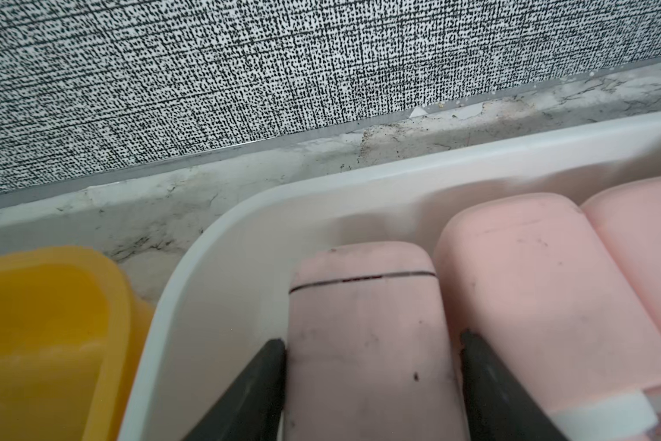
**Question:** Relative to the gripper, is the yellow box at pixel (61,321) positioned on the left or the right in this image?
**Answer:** left

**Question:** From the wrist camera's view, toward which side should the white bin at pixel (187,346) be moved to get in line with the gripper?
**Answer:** right

